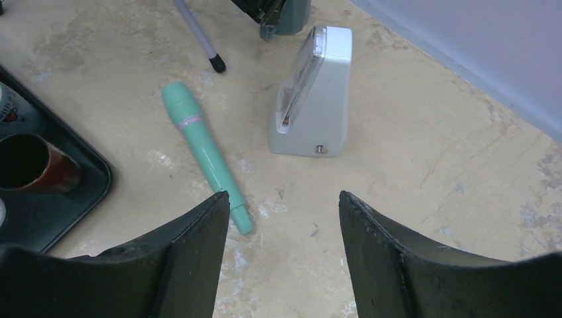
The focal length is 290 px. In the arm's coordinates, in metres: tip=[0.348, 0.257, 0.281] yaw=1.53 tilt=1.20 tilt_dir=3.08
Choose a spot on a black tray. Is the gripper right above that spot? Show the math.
Black tray: pixel (42, 214)
Going straight down, the gripper lands at: (272, 253)
Gap right in the picture ≈ -0.311 m
Gap up in the picture ≈ 0.045 m
Picture right, in the arm's axes = (cos(yaw), sin(yaw)) = (cos(1.53), sin(1.53)) = (0.041, 0.999)
Picture up, in the arm's axes = (-sin(yaw), cos(yaw)) = (-0.999, 0.041)
Move = gap right × picture right + gap up × picture up = -0.311 × (0.041, 0.999) + 0.045 × (-0.999, 0.041) = (-0.058, -0.309) m
New position = tip + move = (0.348, 0.257) + (-0.058, -0.309) = (0.290, -0.052) m
Distance to move = √((-0.058)² + (-0.309)²) = 0.314 m
Lined up (within 0.02 m)? 0.314 ≥ 0.02, so no
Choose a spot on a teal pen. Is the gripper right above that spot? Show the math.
Teal pen: pixel (180, 102)
Going straight down, the gripper lands at: (272, 253)
Gap right in the picture ≈ -0.132 m
Gap up in the picture ≈ 0.194 m
Picture right, in the arm's axes = (cos(yaw), sin(yaw)) = (cos(1.53), sin(1.53)) = (0.041, 0.999)
Picture up, in the arm's axes = (-sin(yaw), cos(yaw)) = (-0.999, 0.041)
Move = gap right × picture right + gap up × picture up = -0.132 × (0.041, 0.999) + 0.194 × (-0.999, 0.041) = (-0.199, -0.124) m
New position = tip + move = (0.348, 0.257) + (-0.199, -0.124) = (0.149, 0.133) m
Distance to move = √((-0.199)² + (-0.124)²) = 0.234 m
Lined up (within 0.02 m)? 0.234 ≥ 0.02, so no
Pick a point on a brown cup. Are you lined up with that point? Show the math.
Brown cup: pixel (44, 173)
Going straight down, the gripper lands at: (272, 253)
Gap right in the picture ≈ -0.257 m
Gap up in the picture ≈ 0.075 m
Picture right, in the arm's axes = (cos(yaw), sin(yaw)) = (cos(1.53), sin(1.53)) = (0.041, 0.999)
Picture up, in the arm's axes = (-sin(yaw), cos(yaw)) = (-0.999, 0.041)
Move = gap right × picture right + gap up × picture up = -0.257 × (0.041, 0.999) + 0.075 × (-0.999, 0.041) = (-0.085, -0.254) m
New position = tip + move = (0.348, 0.257) + (-0.085, -0.254) = (0.263, 0.003) m
Distance to move = √((-0.085)² + (-0.254)²) = 0.268 m
Lined up (within 0.02 m)? 0.268 ≥ 0.02, so no
